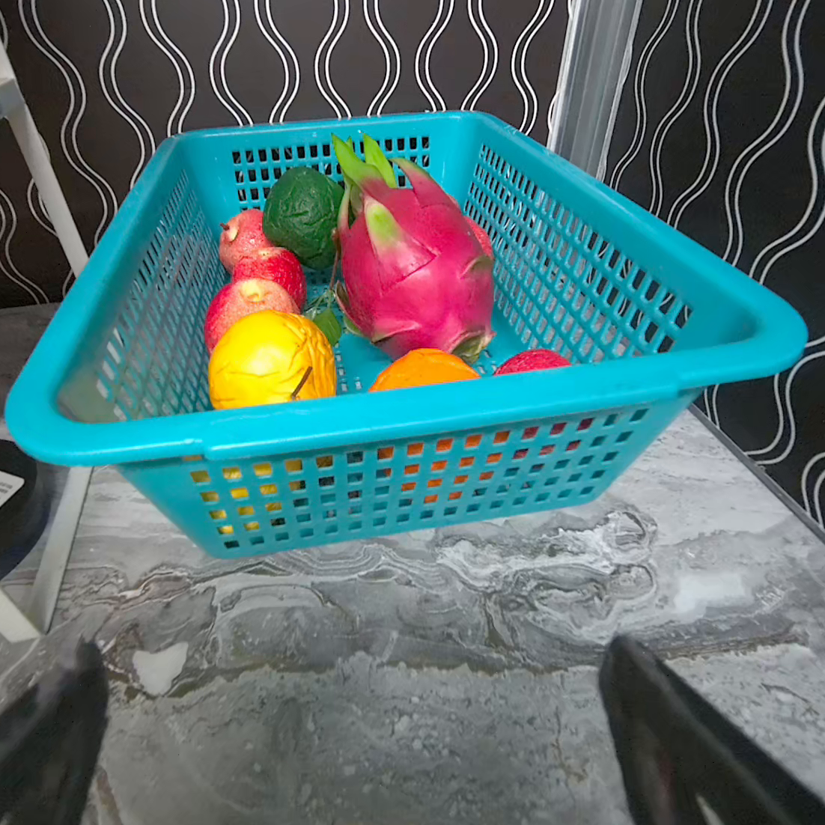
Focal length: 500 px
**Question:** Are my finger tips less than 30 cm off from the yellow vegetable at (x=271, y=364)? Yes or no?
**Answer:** Yes.

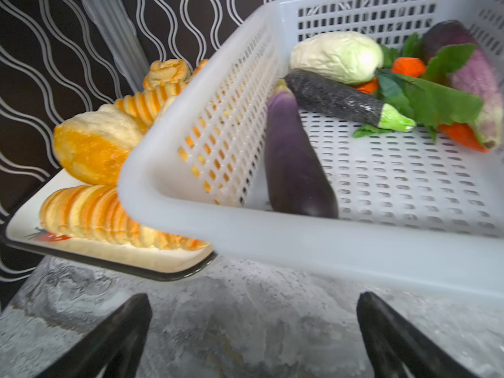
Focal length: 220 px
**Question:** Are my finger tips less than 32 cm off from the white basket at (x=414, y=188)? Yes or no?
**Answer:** Yes.

